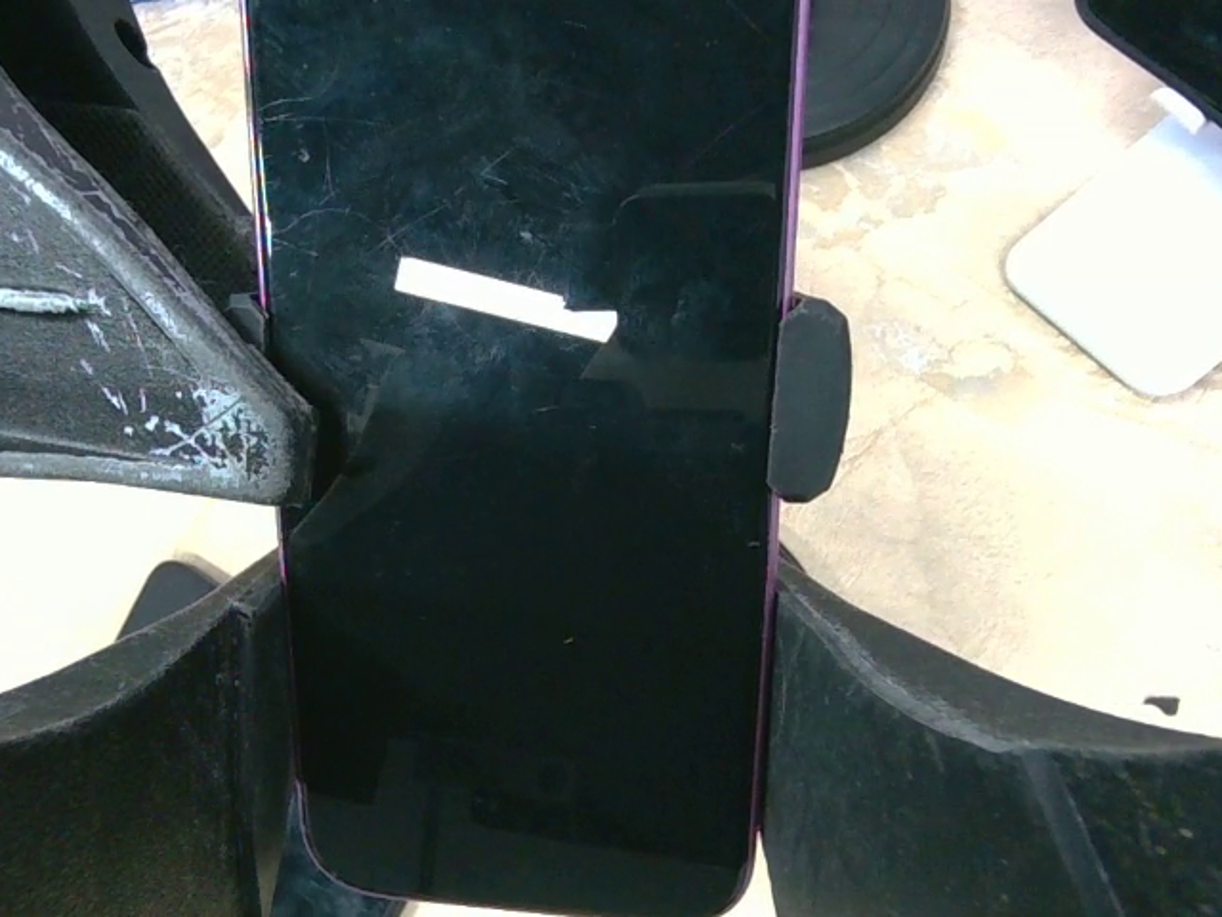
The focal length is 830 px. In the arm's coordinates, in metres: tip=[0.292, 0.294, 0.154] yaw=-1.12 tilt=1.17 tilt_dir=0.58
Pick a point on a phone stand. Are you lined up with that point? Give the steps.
Phone stand: at (1177, 253)
Going straight down, the gripper lands at: (523, 556)
Error right in the picture ≈ 0.169 m
Error up in the picture ≈ 0.106 m
Picture right, in the arm's axes = (cos(yaw), sin(yaw)) = (cos(-1.12), sin(-1.12)) = (0.436, -0.900)
Picture up, in the arm's axes = (-sin(yaw), cos(yaw)) = (0.900, 0.436)
Move = error right · picture right + error up · picture up = 0.169 · (0.436, -0.900) + 0.106 · (0.900, 0.436) = (0.169, -0.106) m
Goal = tip + move = (0.292, 0.294) + (0.169, -0.106) = (0.461, 0.188) m
Distance to move = √(0.169² + (-0.106)²) = 0.199 m
Lined up (within 0.02 m)? 0.199 ≥ 0.02, so no
